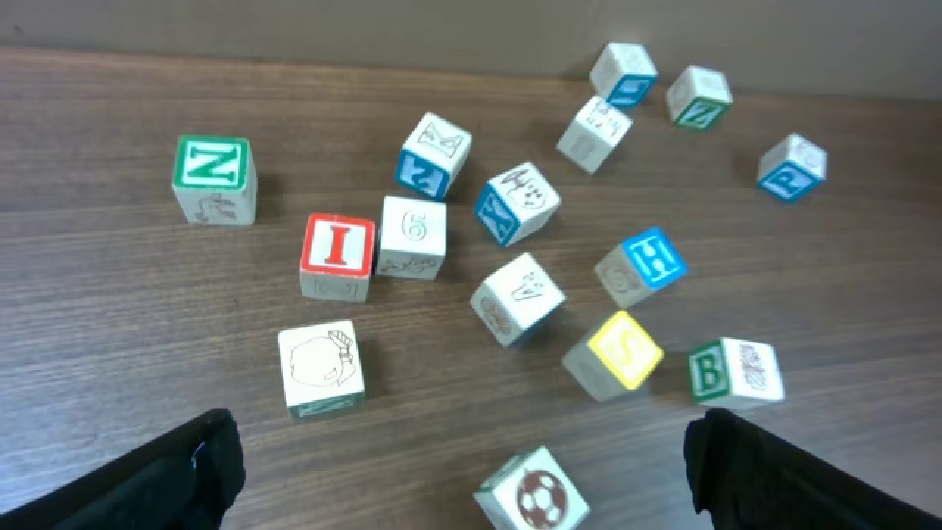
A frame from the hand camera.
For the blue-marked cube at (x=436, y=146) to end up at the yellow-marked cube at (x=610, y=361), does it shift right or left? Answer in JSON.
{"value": "right"}
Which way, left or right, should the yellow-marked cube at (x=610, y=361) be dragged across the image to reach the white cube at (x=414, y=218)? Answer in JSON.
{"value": "left"}
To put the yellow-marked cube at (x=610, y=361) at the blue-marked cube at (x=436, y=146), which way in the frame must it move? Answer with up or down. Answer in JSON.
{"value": "up"}
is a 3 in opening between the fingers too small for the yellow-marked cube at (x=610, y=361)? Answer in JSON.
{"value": false}
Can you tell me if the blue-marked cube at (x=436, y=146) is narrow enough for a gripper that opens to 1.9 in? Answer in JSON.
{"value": true}
